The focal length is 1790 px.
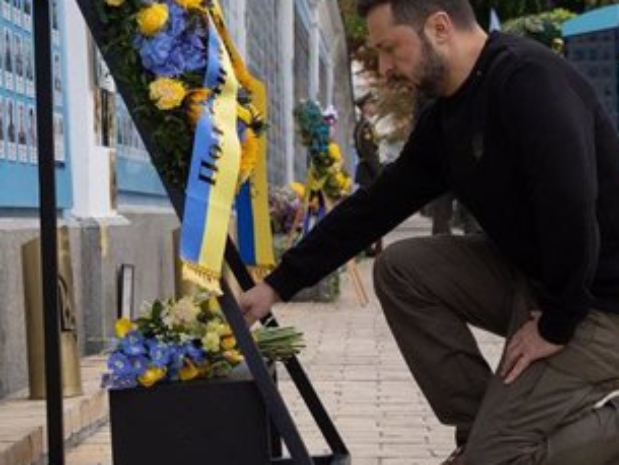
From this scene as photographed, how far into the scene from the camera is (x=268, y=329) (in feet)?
18.6

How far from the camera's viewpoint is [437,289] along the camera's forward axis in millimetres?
5602

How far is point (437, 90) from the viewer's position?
5315 millimetres

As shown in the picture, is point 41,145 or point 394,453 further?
point 394,453

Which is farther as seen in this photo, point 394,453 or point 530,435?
point 394,453

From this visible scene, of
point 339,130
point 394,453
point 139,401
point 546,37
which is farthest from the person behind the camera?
point 339,130

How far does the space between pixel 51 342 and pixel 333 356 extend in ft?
19.1

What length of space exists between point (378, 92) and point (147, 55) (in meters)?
53.2

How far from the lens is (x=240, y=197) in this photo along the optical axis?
582cm

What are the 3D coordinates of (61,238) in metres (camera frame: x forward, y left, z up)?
(6.81, 0.95, -0.02)

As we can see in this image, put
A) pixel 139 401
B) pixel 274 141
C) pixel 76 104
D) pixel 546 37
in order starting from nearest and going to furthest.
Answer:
pixel 139 401, pixel 76 104, pixel 546 37, pixel 274 141

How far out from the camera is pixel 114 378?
5212 mm

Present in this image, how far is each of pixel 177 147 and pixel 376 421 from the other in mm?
2832

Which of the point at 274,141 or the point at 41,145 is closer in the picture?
the point at 41,145

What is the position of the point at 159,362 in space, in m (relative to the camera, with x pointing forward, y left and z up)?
(5.18, 0.44, -0.38)

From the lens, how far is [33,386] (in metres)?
7.04

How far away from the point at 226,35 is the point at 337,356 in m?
6.08

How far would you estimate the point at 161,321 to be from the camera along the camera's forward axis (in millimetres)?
5313

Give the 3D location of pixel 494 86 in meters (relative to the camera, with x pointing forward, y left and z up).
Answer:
(5.15, -0.53, 0.42)

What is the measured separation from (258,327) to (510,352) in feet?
3.42

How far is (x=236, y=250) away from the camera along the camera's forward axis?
5.77 meters

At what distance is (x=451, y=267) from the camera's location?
5.60 m

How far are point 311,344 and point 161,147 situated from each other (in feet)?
23.6
